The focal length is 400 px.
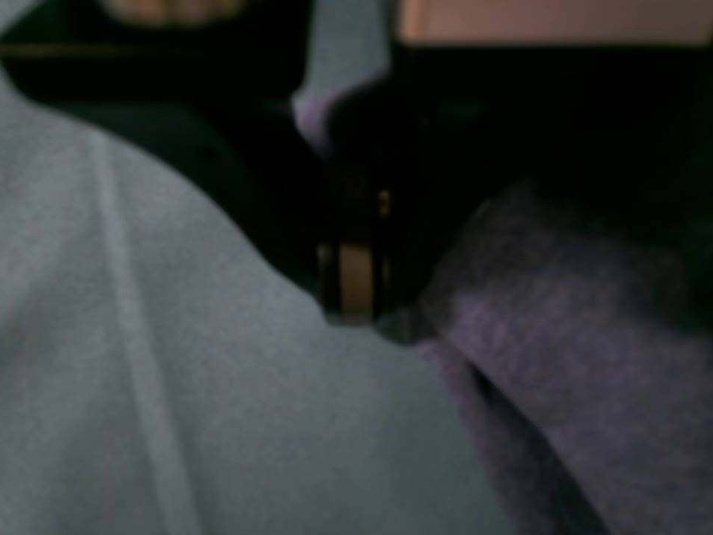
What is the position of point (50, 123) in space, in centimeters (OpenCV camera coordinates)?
(-9.8, -4.6, 12.7)

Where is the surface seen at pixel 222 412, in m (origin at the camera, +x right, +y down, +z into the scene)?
(-0.040, 0.044, 0.119)

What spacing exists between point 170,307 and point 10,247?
0.053m

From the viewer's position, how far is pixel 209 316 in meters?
0.121

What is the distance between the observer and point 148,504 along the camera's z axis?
116mm

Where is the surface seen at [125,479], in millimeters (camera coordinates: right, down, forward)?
(-68, 62, 117)

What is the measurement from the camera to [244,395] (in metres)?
0.120

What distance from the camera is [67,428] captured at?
0.385 feet

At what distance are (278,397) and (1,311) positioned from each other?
0.089 m

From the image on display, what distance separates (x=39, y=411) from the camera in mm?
117

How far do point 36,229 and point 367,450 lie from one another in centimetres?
12.3

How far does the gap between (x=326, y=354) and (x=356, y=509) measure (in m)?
0.046

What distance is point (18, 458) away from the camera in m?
0.116

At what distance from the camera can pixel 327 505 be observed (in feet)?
0.385

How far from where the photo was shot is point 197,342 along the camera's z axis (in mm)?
120

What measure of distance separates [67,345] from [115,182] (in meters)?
0.052

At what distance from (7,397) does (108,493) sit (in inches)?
1.66

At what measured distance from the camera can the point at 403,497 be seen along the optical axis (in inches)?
4.66
